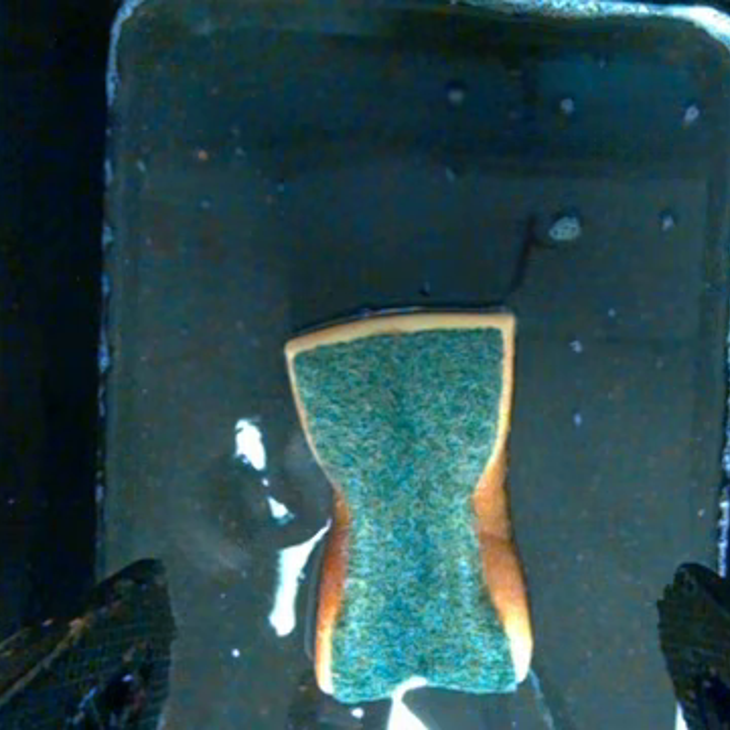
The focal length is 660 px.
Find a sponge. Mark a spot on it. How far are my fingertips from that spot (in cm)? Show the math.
Where the fingertips would meet: pixel (413, 599), depth ~ 9.5 cm
Sponge: pixel (402, 376), depth ~ 14.9 cm
Ahead = object depth - fingertip depth = 14.9 - 9.5 = 5.4 cm
Right of the fingertips ~ -0.3 cm
Down from the fingertips ~ -3.1 cm
Straight-line distance = sqrt(ahead**2 + right**2 + down**2) = sqrt(5.4**2 + (-0.3)**2 + (-3.1)**2) = 6.2 cm
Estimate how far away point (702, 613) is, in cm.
8.3
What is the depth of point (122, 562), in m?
0.18
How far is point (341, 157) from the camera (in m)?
0.17
